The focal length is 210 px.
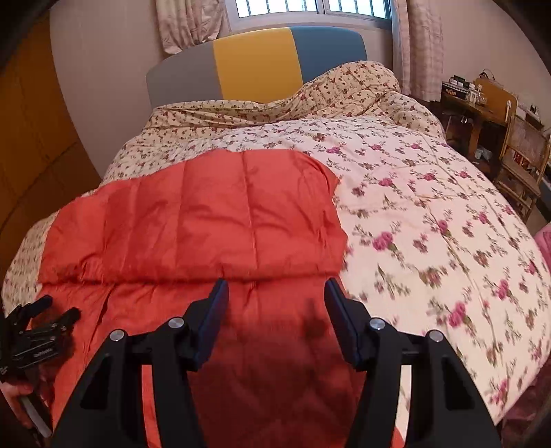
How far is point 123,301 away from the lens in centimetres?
16.8

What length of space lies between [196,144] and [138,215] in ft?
1.567

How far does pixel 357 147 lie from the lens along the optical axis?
348 mm

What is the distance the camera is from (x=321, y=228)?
0.618ft

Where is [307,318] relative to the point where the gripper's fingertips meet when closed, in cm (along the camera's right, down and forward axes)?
(2.2, 2.6, 1.2)

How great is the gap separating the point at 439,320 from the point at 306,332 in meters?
0.127

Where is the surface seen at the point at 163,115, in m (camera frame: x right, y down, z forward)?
(-0.534, -0.554, 0.802)

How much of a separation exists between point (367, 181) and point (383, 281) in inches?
6.39

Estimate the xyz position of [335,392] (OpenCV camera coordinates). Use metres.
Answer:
(0.037, 0.099, 0.098)

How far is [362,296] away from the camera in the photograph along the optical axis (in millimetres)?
170

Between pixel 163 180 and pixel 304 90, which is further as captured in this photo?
pixel 304 90

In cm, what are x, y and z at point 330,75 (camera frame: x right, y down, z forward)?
(25.6, -72.0, 76.0)

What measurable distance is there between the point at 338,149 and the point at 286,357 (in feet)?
1.117

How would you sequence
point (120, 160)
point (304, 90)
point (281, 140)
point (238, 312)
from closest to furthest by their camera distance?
point (238, 312)
point (281, 140)
point (120, 160)
point (304, 90)

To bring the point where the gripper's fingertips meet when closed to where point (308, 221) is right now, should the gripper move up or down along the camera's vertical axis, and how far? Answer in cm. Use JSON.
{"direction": "up", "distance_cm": 4.5}

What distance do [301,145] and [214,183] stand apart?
0.217 m

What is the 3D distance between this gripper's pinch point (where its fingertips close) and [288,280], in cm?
3.9

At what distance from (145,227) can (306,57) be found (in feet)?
3.287

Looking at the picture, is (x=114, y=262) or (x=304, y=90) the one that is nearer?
(x=114, y=262)

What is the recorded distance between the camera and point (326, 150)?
34.8cm

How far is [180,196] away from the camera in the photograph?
0.669 ft

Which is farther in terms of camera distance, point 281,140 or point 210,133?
point 210,133

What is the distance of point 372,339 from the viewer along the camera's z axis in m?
0.068

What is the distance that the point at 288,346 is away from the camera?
0.415 feet

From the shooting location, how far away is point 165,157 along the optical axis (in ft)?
1.930

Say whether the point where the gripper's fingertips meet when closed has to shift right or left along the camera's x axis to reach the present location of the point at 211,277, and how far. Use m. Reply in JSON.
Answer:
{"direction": "left", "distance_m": 0.053}

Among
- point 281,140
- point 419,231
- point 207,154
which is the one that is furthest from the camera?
point 281,140
